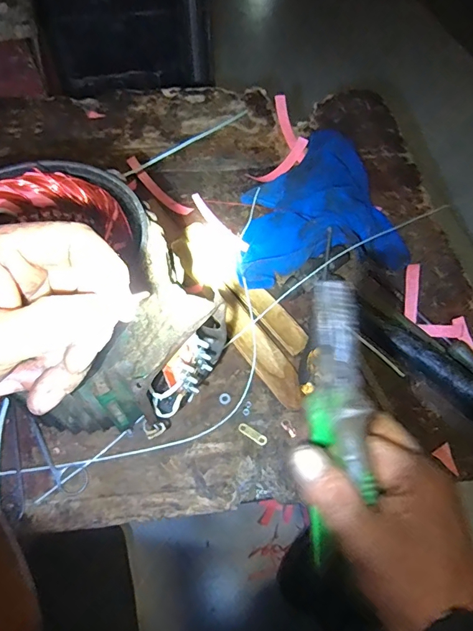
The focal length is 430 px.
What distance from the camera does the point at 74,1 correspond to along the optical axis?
3.554 ft

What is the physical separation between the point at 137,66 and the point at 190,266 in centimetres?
86.9

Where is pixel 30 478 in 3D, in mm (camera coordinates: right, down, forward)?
(-216, 171, 447)

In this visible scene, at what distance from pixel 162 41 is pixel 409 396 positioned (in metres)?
1.092

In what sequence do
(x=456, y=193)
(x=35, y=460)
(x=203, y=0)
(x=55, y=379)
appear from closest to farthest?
1. (x=55, y=379)
2. (x=35, y=460)
3. (x=203, y=0)
4. (x=456, y=193)

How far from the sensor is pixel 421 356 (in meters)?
0.495

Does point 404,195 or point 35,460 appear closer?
point 35,460

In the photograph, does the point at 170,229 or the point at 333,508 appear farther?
the point at 170,229

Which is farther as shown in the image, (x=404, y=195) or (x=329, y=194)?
(x=404, y=195)

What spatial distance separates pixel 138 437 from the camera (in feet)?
1.545

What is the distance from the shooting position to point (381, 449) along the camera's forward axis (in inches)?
10.04

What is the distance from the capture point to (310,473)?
0.242m

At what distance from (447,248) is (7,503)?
2.089 ft

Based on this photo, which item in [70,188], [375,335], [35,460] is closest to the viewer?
[70,188]

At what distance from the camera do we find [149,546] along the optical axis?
0.881 metres

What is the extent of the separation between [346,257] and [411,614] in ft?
1.505

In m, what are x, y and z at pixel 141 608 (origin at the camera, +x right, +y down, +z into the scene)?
(-0.181, 0.558, 0.815)

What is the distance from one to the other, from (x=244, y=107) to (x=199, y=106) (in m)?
0.083

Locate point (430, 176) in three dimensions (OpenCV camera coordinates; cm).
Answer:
(77.2, -55.2, 169.8)

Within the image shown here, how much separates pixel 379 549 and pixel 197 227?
1.631 feet

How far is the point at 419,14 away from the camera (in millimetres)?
2075

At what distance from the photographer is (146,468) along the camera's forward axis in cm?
45.4

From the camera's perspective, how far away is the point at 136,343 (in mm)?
327
